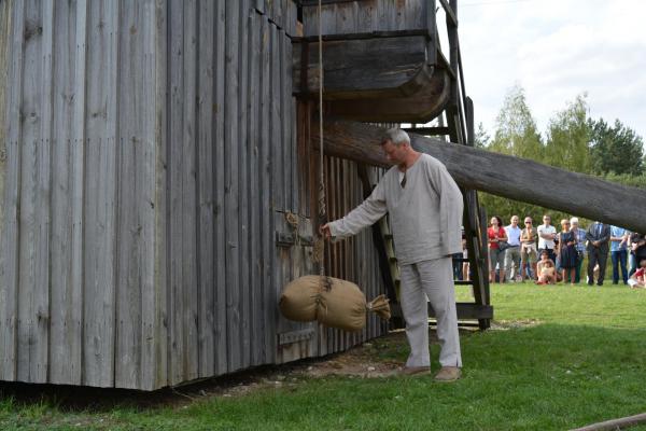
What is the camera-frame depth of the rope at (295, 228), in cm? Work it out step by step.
Edge pixels: (288, 210), (299, 245)
True size parallel to the image plane ~ 32.9 cm
Apparent size = sqrt((299 - 288)**2 + (245 - 210)**2) = 37 px
Focal length ~ 830 px
Depth = focal length * true size / apparent size = 830 * 32.9 / 37 = 738.0 cm
